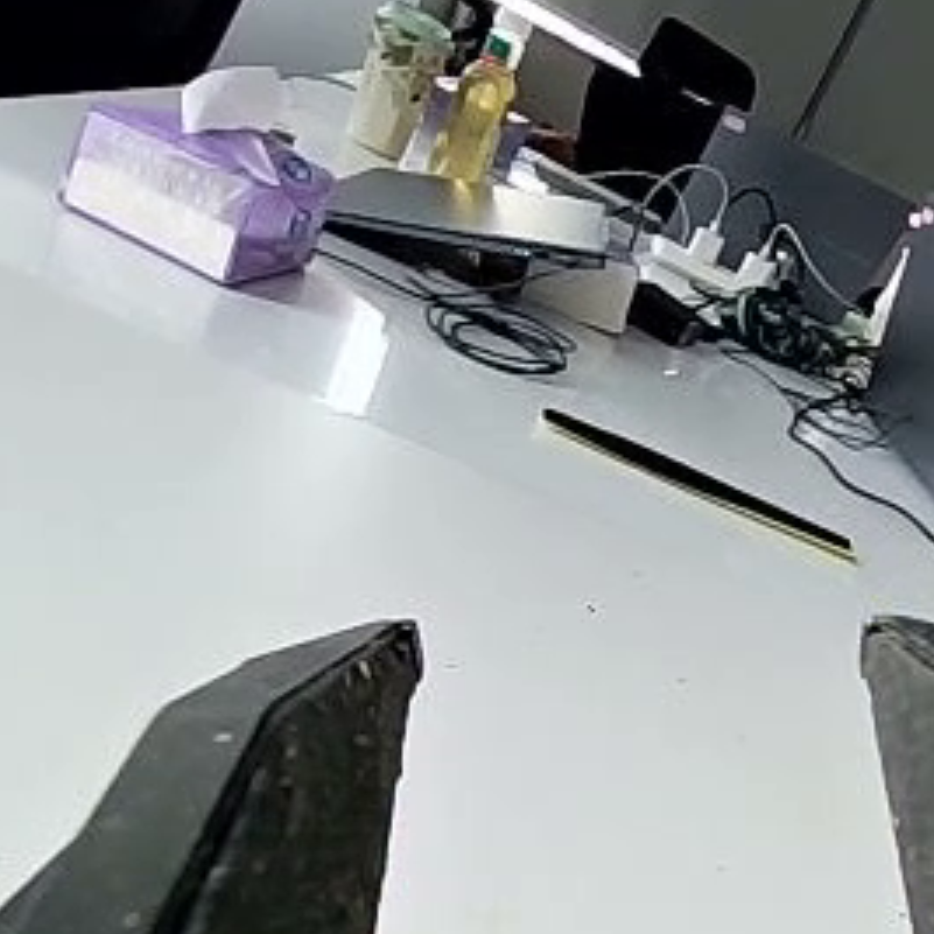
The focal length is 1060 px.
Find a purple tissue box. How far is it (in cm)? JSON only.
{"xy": [232, 204], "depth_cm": 55.9}
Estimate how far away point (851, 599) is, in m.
0.606
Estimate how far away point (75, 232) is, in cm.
54.3
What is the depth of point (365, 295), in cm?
68.5
